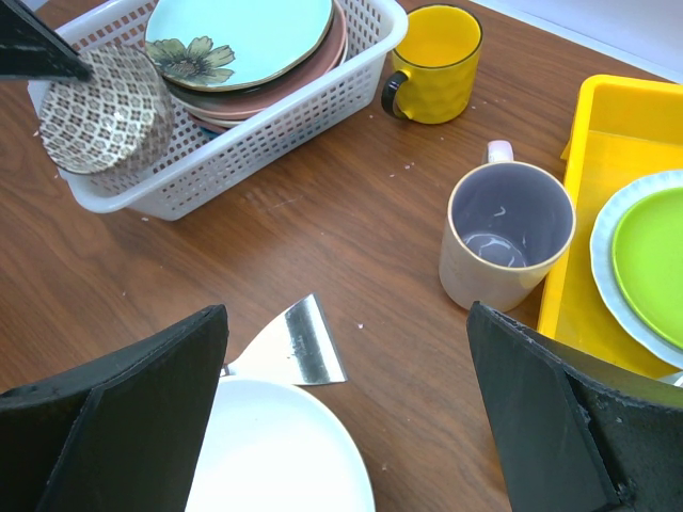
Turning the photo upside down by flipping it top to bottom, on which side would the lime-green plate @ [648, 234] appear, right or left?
Right
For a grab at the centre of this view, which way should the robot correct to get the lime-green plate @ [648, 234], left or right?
Right
